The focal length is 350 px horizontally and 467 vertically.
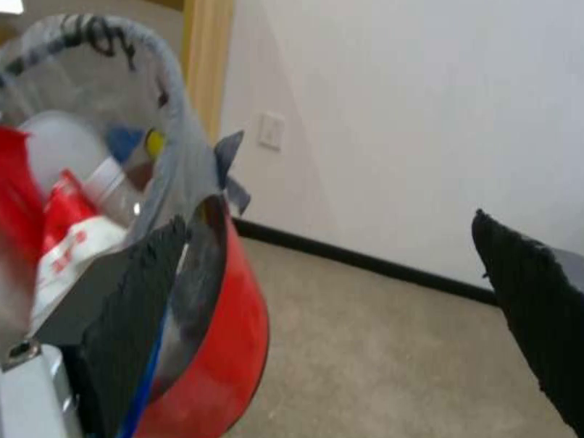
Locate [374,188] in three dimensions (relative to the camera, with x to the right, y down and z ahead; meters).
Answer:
(0.321, -0.087, 1.368)

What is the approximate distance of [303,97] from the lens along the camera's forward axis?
1316 mm

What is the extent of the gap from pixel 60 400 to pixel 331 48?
131.7 cm

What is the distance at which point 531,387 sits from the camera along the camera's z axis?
3.114 ft

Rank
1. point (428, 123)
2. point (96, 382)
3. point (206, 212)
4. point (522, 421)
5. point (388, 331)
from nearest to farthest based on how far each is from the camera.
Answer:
1. point (96, 382)
2. point (206, 212)
3. point (522, 421)
4. point (388, 331)
5. point (428, 123)

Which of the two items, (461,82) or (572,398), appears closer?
(572,398)

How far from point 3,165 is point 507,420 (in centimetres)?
98.8

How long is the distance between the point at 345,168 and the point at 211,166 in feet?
3.627

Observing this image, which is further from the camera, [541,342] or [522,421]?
[522,421]

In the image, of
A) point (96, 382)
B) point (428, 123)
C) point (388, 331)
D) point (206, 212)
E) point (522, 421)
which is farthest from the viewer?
point (428, 123)

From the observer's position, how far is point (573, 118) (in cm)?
129.8

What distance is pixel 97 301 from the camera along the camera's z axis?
0.266ft

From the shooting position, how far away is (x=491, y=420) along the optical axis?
31.24 inches

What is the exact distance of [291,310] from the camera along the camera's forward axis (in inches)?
40.11

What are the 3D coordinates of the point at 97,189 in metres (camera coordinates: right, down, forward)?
(-0.164, -0.019, 0.302)

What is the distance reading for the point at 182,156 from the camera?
23.8cm

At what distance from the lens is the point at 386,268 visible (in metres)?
1.415

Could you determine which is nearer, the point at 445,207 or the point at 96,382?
the point at 96,382

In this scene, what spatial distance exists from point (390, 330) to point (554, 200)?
0.848 meters

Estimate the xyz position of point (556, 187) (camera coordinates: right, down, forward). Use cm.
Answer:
(103.3, -9.2, 134.2)

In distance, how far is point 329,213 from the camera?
1.390 meters

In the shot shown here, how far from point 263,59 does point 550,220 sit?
1213 mm

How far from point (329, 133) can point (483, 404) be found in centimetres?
83.5
